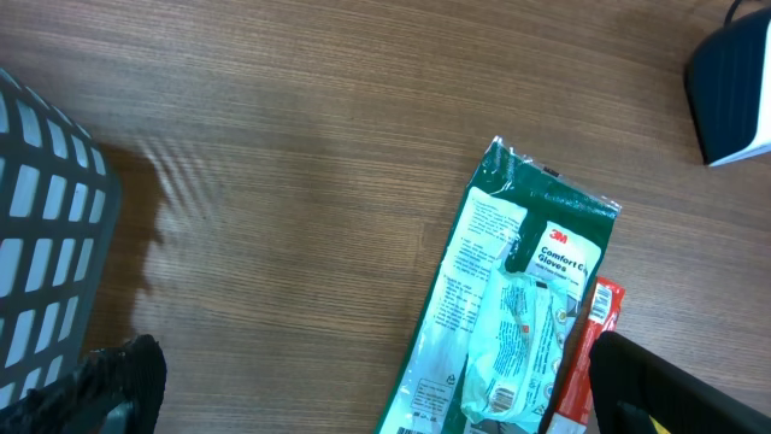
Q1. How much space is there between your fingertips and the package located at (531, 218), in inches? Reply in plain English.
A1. Straight-line range from the fingertips to the package located at (531, 218): 10.4 in.

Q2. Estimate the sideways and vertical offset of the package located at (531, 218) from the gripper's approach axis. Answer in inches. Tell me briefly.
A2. You'd move 4.8 in right and 2.8 in down.

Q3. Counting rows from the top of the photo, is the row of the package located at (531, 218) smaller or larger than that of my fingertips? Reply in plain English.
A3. The row number is smaller for the package located at (531, 218).

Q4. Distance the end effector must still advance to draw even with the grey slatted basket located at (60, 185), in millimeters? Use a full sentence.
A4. Projected onto the approach axis, the distance from the fingertips to the grey slatted basket located at (60, 185) comes to 120 mm.

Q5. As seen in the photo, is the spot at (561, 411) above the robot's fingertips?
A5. No.

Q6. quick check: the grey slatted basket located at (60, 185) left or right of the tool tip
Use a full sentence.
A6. In the photo, the grey slatted basket located at (60, 185) is found to the left of the gripper.

